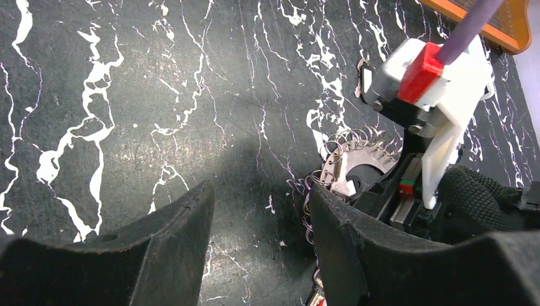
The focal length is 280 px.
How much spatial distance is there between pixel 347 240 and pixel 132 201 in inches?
6.27

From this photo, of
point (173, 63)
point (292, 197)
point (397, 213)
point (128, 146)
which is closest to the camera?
point (397, 213)

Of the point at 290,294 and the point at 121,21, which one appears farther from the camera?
the point at 290,294

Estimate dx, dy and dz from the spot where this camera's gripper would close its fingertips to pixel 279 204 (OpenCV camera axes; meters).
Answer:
(0.015, 0.025, 0.093)

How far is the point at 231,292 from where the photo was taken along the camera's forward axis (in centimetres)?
21.1

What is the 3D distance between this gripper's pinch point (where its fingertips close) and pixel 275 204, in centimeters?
9.5

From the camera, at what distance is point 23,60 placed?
6.89 inches

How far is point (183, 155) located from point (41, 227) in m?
0.097

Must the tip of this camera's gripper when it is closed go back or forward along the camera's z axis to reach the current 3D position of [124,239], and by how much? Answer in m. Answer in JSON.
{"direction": "back", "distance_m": 0.075}

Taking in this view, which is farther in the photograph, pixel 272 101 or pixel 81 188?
pixel 272 101

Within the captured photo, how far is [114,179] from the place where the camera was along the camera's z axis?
18.7 centimetres

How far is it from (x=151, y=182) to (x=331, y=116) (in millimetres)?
186

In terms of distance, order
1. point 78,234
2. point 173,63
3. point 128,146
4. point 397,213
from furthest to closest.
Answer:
point 173,63 > point 128,146 > point 78,234 > point 397,213

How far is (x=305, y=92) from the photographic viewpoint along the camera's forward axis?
27.8 cm

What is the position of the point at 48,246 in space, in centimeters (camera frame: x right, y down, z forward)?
(-3.2, 1.3, 4.0)

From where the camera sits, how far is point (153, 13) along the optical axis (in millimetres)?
220

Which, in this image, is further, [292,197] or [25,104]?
[292,197]

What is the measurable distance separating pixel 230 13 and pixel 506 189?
0.803 feet

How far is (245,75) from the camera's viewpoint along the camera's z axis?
0.249 m

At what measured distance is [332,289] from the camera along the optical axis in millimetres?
99

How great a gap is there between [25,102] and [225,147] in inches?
5.28

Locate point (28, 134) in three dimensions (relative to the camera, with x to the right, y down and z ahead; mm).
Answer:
(-148, -13, 170)

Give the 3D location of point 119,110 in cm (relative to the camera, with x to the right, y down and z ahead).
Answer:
(-10.4, -3.2, 19.6)

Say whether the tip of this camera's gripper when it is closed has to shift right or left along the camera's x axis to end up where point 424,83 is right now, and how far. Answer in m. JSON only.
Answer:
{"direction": "right", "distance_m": 0.069}

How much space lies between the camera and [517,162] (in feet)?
1.548

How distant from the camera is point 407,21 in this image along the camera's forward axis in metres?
0.388
